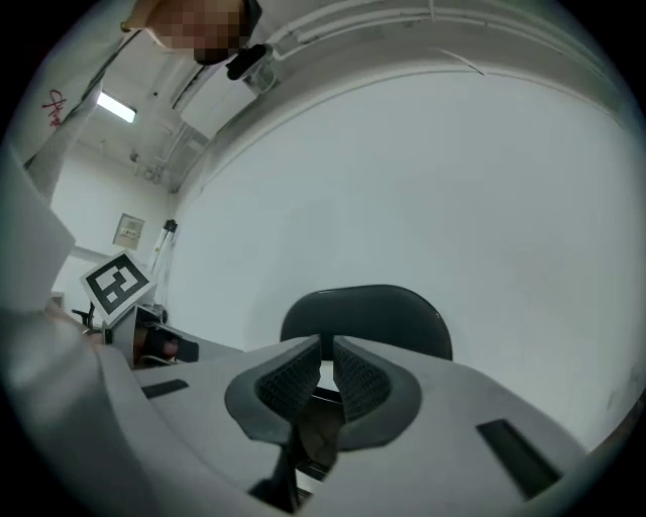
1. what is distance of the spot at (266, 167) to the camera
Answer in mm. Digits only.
714
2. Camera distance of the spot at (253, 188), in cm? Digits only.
71.4
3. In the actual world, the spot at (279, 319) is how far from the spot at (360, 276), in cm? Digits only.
28.2
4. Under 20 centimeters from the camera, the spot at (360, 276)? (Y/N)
N
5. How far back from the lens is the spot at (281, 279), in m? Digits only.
0.479
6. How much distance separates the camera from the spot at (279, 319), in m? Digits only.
0.442
